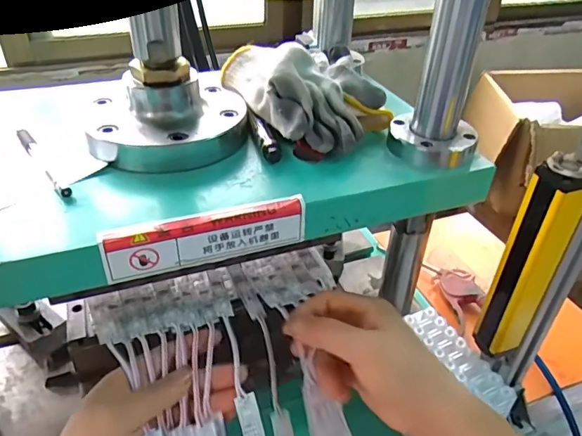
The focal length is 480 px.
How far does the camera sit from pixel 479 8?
35.1 cm

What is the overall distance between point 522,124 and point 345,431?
930 mm

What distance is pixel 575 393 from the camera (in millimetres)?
594

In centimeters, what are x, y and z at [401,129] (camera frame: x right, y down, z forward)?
(9.9, -8.0, 42.8)

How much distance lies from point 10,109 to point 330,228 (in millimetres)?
331

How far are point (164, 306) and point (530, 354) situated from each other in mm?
346

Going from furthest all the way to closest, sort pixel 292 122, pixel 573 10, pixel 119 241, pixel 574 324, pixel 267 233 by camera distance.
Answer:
pixel 573 10 > pixel 574 324 > pixel 292 122 > pixel 267 233 > pixel 119 241

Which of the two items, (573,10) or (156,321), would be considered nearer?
(156,321)

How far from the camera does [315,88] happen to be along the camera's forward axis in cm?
41.9

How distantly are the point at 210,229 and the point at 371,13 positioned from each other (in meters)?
1.084

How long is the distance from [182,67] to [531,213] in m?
0.303

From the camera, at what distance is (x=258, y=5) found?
1.102 metres

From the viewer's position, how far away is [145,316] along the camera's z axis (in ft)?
1.292

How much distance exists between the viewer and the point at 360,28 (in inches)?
48.26

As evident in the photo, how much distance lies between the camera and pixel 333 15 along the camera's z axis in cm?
53.1

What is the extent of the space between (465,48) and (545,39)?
134.3 cm

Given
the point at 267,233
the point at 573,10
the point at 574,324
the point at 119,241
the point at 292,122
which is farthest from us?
the point at 573,10

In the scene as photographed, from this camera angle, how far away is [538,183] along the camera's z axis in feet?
1.133

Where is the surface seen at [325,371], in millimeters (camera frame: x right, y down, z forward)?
(25, 115, 355)

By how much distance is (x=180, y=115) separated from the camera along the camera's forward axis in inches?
16.34

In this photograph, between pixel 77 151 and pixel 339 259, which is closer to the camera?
pixel 77 151

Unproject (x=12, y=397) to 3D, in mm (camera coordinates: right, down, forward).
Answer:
(-267, 172, 456)

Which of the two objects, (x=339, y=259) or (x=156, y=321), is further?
(x=339, y=259)
